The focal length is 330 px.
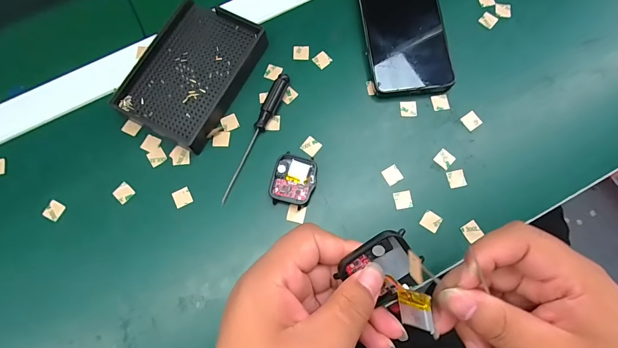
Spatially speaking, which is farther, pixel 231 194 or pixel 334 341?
pixel 231 194

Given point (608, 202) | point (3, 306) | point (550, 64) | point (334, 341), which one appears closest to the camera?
point (334, 341)

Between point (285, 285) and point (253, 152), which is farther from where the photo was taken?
point (253, 152)

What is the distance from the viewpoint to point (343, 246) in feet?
0.644

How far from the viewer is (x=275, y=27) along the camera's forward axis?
0.347m

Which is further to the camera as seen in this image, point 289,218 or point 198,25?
point 198,25

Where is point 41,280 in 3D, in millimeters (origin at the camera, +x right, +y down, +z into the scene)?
(-233, 93, 289)

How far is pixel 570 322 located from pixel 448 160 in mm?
161

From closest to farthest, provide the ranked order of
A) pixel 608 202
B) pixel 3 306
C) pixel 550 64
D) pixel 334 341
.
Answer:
pixel 334 341 → pixel 3 306 → pixel 550 64 → pixel 608 202

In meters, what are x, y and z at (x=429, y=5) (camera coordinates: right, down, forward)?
(0.122, -0.171, 0.337)

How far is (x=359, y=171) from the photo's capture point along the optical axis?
30.6 centimetres

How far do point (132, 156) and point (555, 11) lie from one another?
0.459 meters

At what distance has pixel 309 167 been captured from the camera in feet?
0.978

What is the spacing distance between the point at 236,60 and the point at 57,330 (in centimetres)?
28.3

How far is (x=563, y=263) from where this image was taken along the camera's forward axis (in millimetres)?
170

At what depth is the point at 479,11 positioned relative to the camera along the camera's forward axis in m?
0.348

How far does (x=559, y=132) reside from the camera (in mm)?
313

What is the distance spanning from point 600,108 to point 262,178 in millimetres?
333

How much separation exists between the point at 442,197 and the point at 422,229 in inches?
1.38

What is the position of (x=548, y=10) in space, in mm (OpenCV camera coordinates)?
(255, -173, 353)

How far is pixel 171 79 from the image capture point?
12.54 inches

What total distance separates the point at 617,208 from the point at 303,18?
3.946 feet

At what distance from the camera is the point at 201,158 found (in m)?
0.312
